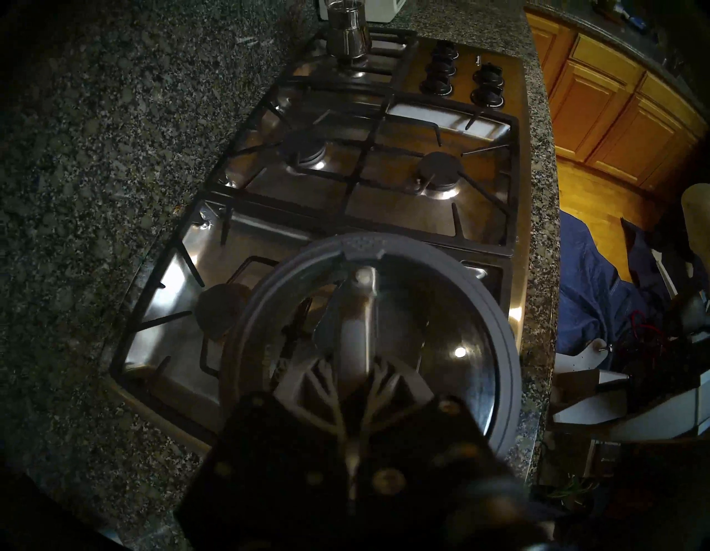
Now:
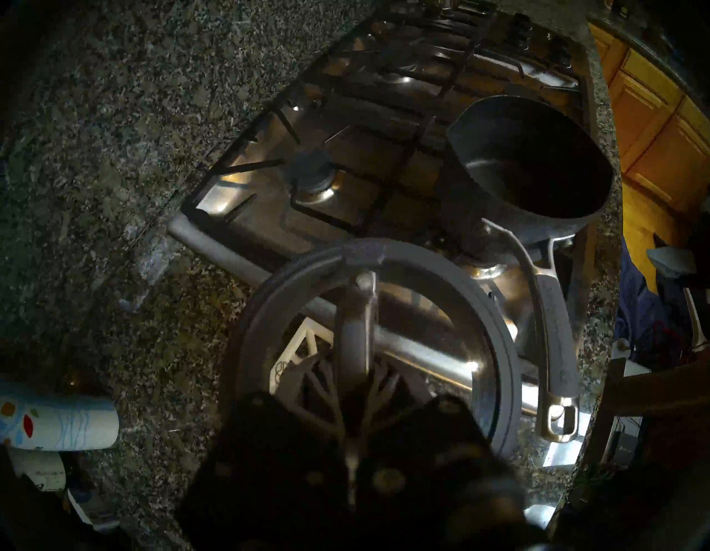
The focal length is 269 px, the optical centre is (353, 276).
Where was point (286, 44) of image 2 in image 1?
[184, 148]
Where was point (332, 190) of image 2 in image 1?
hidden
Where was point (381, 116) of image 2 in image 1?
[284, 237]
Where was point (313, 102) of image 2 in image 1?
[216, 225]
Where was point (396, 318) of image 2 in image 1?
hidden
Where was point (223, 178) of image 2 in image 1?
[140, 332]
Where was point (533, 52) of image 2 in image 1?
[456, 99]
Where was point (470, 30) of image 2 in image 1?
[383, 82]
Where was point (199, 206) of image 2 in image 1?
[124, 366]
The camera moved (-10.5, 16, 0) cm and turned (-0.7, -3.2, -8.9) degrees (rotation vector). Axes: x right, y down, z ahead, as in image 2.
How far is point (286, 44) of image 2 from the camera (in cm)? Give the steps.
In image 1: (184, 148)
Lens distortion: too large to triangulate
Estimated depth ≈ 43.0 cm
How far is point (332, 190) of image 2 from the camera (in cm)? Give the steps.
In image 1: hidden, so can't triangulate
Estimated depth ≈ 33.5 cm
